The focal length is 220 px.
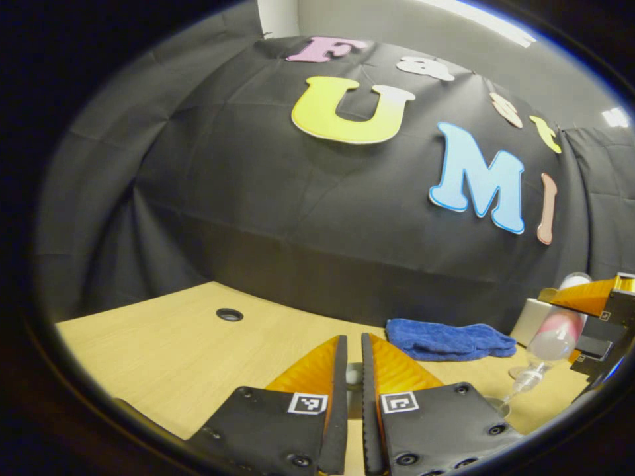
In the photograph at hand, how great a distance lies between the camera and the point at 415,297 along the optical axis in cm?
47.0

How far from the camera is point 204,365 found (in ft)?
0.65

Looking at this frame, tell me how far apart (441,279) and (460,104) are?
27.82 inches

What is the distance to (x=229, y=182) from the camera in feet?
1.67

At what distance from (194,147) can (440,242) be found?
2.538 ft

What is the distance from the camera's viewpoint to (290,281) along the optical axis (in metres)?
0.51

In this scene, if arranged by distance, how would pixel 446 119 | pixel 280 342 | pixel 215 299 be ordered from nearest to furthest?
pixel 280 342 < pixel 215 299 < pixel 446 119

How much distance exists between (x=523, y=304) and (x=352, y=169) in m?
0.73

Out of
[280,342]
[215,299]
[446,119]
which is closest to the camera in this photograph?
[280,342]

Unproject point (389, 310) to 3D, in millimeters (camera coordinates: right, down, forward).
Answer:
(178, 209, 481)

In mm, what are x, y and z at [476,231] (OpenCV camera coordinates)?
(423, -23, 451)

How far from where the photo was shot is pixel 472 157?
0.46 metres

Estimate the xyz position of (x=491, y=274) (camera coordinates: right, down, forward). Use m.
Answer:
(0.486, 0.118, 0.439)

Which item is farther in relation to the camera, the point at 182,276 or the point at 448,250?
the point at 182,276

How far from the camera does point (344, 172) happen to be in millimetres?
494

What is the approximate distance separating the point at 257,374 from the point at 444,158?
0.68 metres

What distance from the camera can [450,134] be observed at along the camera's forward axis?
0.48m

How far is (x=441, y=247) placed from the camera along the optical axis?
0.46m

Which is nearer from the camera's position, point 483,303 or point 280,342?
point 280,342

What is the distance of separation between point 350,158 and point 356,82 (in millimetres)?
359

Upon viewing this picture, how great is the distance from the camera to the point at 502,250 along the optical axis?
1.429ft

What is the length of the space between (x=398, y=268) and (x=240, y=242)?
398 millimetres

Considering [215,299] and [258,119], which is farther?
[258,119]
